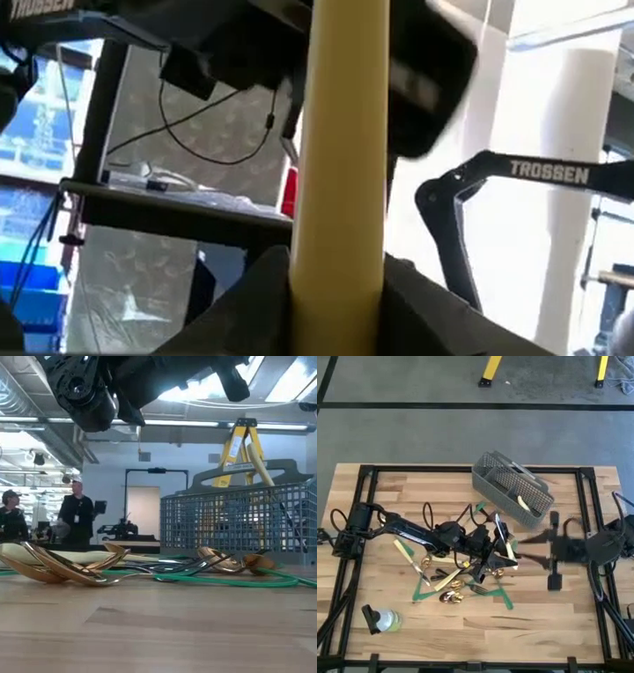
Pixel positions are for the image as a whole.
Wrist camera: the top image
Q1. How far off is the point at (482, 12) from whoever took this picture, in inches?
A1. 91.8

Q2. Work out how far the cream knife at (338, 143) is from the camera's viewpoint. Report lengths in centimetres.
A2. 8.3

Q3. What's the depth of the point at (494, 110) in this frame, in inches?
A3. 93.8

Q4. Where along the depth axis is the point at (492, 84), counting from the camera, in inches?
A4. 93.8

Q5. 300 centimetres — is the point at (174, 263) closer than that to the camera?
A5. yes

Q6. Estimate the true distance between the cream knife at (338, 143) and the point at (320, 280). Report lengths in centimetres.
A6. 2.5

